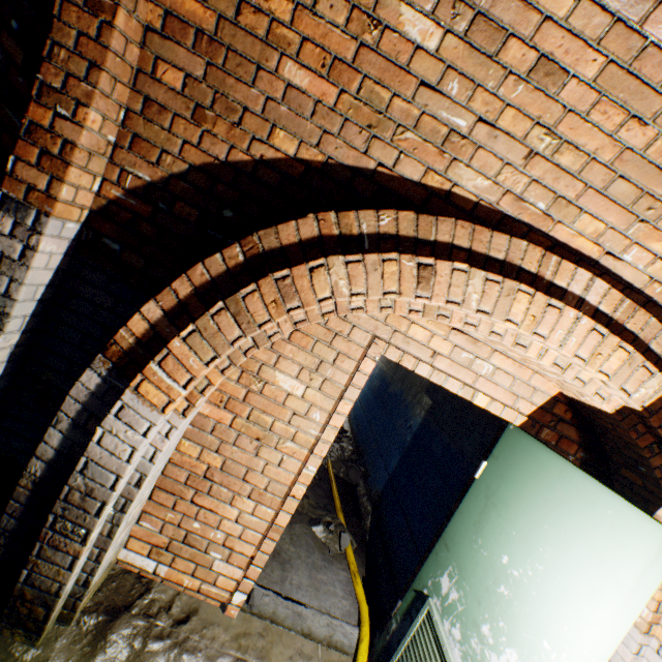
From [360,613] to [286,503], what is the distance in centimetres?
150

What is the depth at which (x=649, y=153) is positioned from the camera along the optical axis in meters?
1.46

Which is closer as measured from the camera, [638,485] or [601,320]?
[601,320]

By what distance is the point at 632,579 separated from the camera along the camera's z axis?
1.29m

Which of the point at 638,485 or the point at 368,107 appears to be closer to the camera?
the point at 368,107

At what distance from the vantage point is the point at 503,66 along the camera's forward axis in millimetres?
1403

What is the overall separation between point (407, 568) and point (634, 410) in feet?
7.87

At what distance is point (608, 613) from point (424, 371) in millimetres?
1292

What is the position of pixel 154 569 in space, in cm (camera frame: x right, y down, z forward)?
(-121, 163, 226)

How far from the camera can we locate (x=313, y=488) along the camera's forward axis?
432cm

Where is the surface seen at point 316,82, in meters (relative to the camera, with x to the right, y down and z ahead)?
(-0.07, -1.17, 1.56)

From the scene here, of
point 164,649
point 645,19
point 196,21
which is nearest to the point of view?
point 645,19

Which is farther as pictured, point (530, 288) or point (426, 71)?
point (530, 288)

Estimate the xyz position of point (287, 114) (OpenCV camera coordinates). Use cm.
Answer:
(-22, -107, 164)

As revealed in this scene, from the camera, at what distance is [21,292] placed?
1.65 m

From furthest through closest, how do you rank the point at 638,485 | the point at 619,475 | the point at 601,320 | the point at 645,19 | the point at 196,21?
the point at 619,475
the point at 638,485
the point at 601,320
the point at 196,21
the point at 645,19

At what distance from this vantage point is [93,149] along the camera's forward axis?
1625mm

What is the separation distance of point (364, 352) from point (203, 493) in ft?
4.71

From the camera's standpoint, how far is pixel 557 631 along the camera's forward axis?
1.43m

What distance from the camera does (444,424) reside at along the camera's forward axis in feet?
12.1

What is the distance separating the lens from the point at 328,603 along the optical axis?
2.81m

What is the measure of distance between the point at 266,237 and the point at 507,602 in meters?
2.21

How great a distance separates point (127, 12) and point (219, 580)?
10.6 ft
